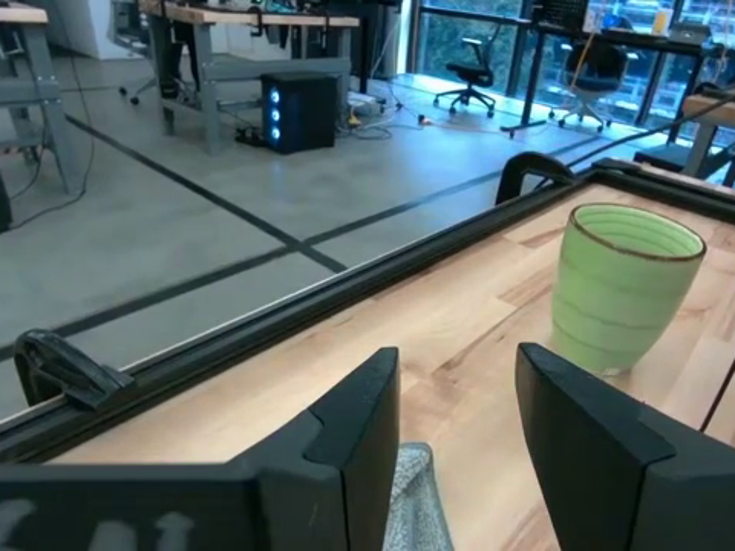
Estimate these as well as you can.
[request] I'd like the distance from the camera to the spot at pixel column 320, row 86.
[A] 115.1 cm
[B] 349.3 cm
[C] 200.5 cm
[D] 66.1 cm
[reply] B
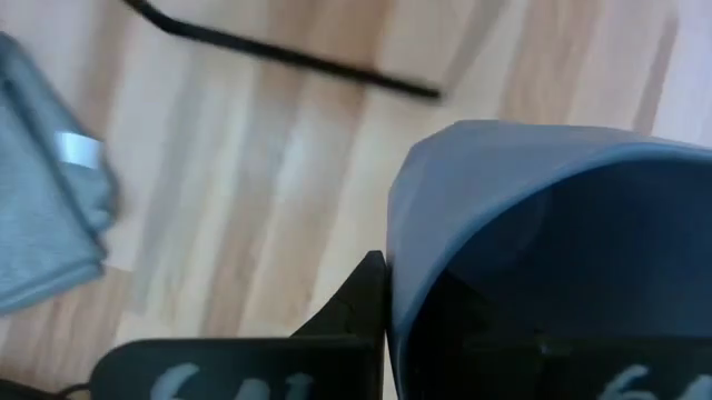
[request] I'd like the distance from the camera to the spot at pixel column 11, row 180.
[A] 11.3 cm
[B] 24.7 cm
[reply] B
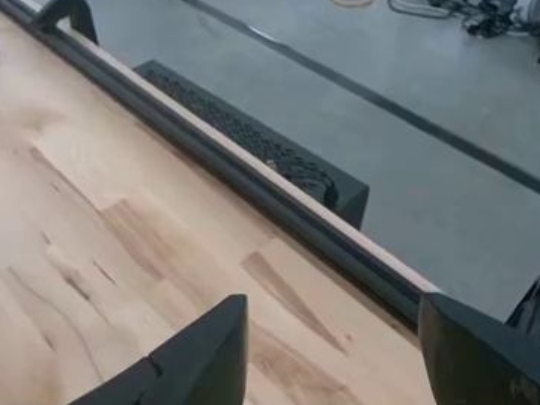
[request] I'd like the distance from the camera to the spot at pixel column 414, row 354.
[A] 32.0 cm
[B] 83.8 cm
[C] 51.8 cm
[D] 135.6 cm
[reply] A
